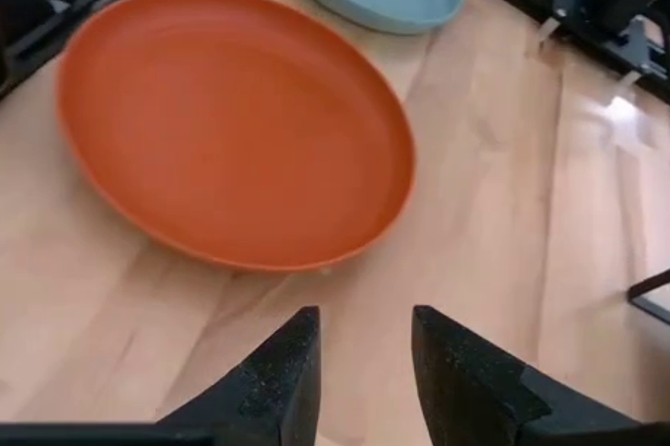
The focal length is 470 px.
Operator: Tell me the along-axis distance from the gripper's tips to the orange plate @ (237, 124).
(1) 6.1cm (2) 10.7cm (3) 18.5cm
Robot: 3
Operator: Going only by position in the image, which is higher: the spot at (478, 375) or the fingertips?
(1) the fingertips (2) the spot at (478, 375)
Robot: 1
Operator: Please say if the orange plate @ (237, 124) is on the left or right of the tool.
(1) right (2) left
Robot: 2
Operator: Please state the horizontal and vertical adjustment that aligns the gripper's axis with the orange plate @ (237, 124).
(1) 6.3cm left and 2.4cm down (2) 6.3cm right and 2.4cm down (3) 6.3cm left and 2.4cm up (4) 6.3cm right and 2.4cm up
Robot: 3
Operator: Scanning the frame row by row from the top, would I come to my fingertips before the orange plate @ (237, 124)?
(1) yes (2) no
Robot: 2
